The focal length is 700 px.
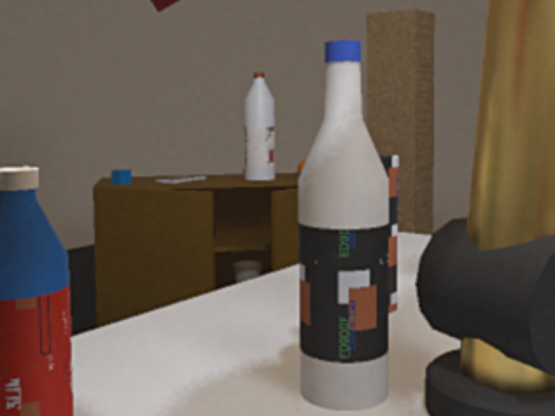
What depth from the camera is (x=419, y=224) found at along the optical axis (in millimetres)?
2668

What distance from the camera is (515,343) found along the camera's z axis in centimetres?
49.6

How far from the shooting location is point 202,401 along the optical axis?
0.60m

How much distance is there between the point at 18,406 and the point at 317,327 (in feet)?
0.77

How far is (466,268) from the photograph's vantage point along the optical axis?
0.53 metres

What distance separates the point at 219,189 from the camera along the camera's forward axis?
2.20 metres

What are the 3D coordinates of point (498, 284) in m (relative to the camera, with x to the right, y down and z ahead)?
(0.158, 0.054, 0.504)

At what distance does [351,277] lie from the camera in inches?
22.15

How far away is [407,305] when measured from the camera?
0.88 meters

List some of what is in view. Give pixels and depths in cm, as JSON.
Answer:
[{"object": "bottle", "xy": [344, 250], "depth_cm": 56.0}]

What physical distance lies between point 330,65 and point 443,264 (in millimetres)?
184

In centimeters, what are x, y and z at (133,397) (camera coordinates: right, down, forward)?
(-12.3, 16.2, 60.9)

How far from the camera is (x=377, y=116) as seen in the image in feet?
8.77
